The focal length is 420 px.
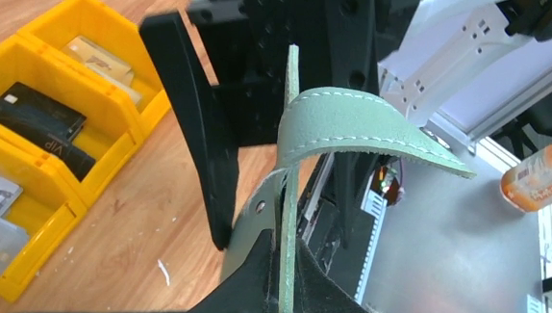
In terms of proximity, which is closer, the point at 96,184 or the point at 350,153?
the point at 350,153

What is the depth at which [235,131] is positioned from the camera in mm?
262

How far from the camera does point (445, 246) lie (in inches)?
28.57

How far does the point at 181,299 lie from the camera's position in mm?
485

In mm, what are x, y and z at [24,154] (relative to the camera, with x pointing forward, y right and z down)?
(422, -252, -1)

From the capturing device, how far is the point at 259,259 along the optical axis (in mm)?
115

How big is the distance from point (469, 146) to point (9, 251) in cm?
87.8

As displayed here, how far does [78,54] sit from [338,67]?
506mm

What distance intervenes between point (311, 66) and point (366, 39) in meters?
0.04

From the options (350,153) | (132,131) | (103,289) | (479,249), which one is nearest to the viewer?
(350,153)

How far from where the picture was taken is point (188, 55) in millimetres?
210

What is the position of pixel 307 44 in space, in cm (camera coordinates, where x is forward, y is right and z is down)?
(21.5, 1.6, -5.6)

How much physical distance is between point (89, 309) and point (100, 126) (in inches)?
8.97

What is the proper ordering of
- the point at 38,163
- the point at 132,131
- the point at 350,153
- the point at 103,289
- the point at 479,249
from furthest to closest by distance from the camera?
the point at 479,249 → the point at 132,131 → the point at 103,289 → the point at 38,163 → the point at 350,153

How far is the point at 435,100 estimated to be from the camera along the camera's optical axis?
550mm

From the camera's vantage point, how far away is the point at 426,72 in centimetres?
54.8

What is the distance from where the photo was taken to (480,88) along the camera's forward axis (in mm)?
866

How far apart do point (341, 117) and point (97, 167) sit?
427mm

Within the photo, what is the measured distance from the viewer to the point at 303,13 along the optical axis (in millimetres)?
204

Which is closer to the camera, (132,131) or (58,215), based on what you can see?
(58,215)

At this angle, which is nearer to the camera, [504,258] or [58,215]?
[58,215]

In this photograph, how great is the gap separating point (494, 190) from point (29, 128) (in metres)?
0.86

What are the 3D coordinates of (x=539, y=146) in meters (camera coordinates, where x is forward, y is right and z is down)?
(2.437, 1.579, -0.058)
